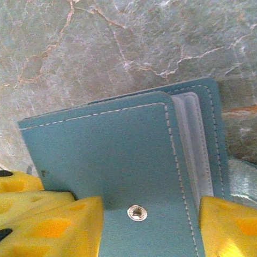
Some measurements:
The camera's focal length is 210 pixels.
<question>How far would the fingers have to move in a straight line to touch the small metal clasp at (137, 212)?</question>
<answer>0.7 cm in a straight line.</answer>
